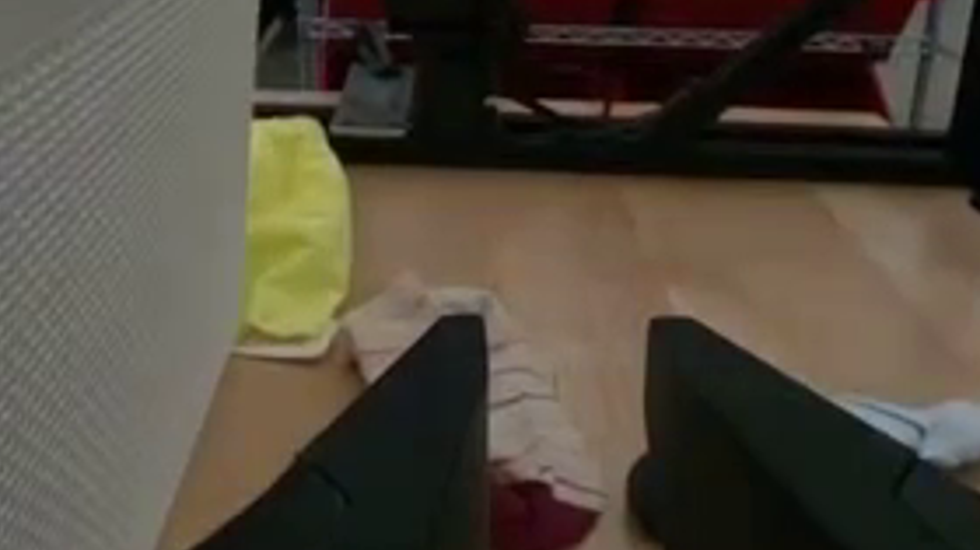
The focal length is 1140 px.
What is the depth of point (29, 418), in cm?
24.0
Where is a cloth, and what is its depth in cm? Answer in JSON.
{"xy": [302, 197], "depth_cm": 57.3}
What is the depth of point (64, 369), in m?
0.262
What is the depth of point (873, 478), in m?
0.073
